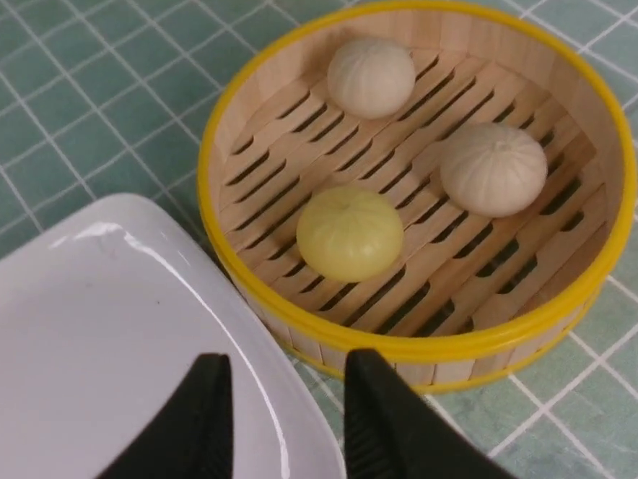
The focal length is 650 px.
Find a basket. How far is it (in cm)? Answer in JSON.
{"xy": [413, 345], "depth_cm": 28.8}
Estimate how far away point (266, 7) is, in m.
0.508
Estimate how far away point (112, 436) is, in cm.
35.0
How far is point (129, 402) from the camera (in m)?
0.358
